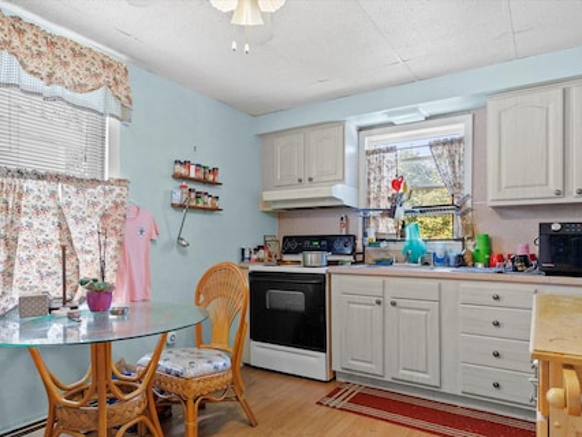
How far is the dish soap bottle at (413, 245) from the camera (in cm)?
344.1
